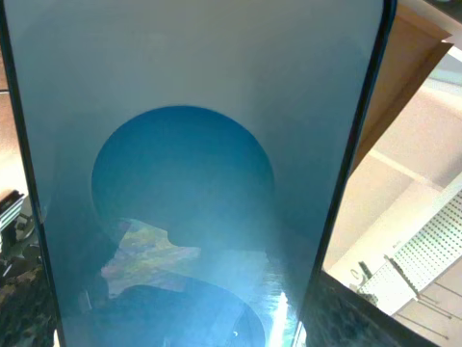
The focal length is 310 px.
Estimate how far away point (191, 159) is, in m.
0.077
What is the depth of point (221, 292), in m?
0.092
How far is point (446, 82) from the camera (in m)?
1.961
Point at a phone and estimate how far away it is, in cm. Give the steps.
Location: (189, 100)
Opposite edges: (26, 173), (347, 173)
Apparent size = 347 - 26 = 321 px
Actual size ≈ 8.0 cm
Depth = focal length · actual size / apparent size = 310 · 8.0 / 321 = 7.7 cm
